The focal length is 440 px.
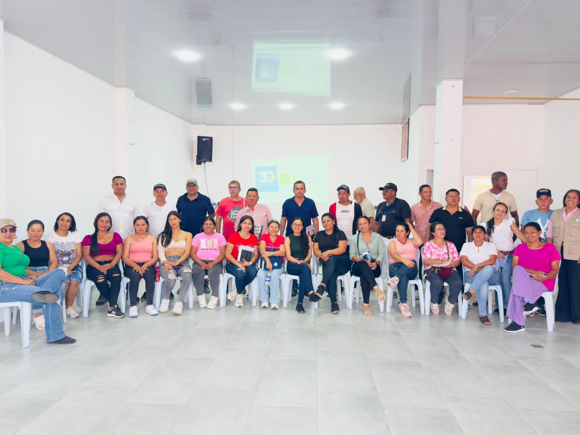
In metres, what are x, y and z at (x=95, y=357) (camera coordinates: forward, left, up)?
(3.20, 1.41, -1.02)

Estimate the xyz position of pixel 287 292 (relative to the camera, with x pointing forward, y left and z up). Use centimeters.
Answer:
(492, 2, -84)

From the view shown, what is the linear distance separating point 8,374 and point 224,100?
5.33 meters

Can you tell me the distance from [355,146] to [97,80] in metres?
5.33

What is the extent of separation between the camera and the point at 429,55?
472 centimetres

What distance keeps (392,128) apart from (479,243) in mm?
5334

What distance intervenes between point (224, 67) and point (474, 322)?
402 cm

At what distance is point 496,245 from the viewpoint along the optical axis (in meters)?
4.46

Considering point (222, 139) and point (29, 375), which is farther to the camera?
point (222, 139)

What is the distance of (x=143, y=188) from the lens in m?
7.26

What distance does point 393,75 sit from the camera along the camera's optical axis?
5.57 m

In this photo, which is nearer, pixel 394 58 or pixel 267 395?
pixel 267 395

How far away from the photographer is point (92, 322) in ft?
13.5

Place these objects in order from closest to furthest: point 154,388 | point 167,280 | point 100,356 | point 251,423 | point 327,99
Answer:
point 251,423, point 154,388, point 100,356, point 167,280, point 327,99

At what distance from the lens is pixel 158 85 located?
20.8 feet

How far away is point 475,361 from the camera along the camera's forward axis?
3.14m

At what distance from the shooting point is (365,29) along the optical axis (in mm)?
4108

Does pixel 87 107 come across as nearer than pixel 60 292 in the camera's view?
No

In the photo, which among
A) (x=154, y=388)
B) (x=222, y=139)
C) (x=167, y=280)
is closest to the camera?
(x=154, y=388)

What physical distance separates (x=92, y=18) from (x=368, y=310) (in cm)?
376

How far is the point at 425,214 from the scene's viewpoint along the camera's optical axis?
504 cm

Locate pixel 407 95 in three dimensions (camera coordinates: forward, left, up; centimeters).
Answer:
(664, -179, 185)

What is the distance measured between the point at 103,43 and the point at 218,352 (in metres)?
3.37
